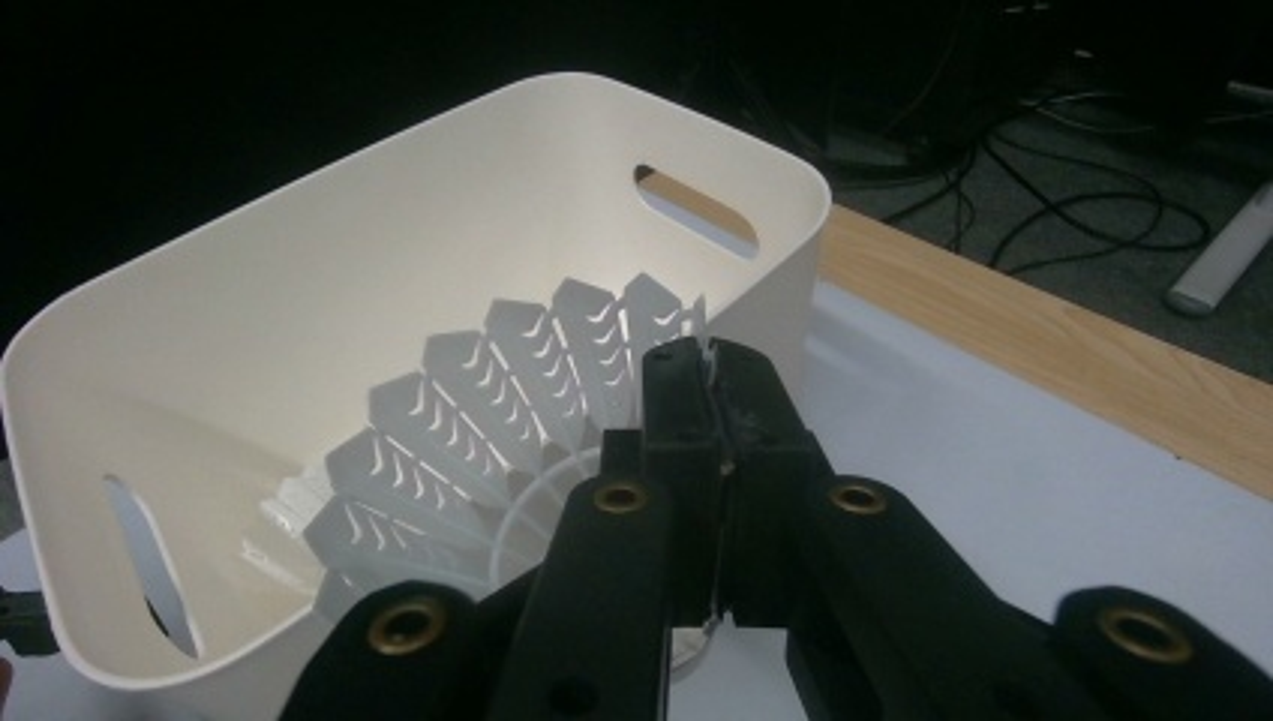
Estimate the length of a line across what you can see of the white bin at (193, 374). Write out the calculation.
Physical size ≈ 25.8 cm
Edges: (43, 585), (749, 138)
Apparent size = √((749 − 43)² + (585 − 138)²) = 836 px
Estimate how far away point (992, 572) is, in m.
0.28
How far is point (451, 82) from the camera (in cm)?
119.6
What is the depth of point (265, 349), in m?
0.30
